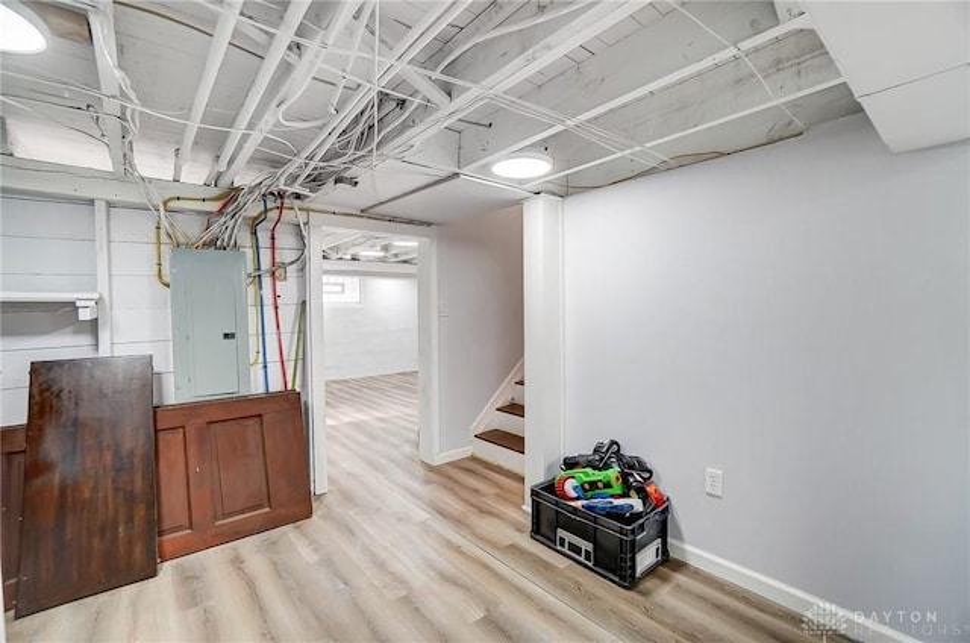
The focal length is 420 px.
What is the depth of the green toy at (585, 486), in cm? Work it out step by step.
Endpoints: (554, 486), (623, 481)
True size ≈ 36.8 cm
Apparent size = sqrt((623 - 554)^2 + (486 - 481)^2) = 69 px
Depth = focal length * true size / apparent size = 420 * 36.8 / 69 = 224.0 cm
